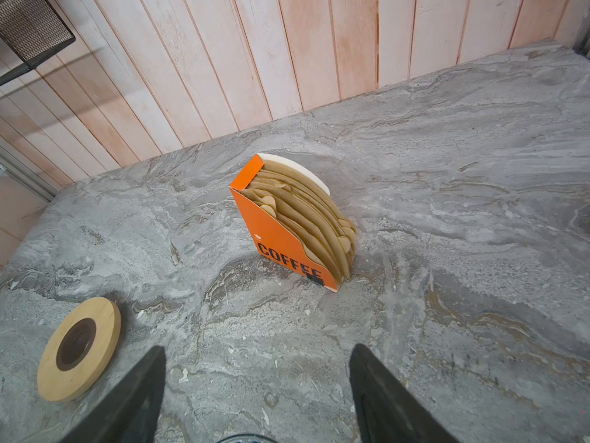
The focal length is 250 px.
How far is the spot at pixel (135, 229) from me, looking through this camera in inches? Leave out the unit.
17.2

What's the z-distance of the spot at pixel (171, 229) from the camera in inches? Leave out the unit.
16.1

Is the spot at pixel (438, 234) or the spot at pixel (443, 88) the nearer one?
spot at pixel (438, 234)

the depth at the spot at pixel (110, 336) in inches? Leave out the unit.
11.4

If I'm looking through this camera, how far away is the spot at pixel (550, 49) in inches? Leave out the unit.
16.4

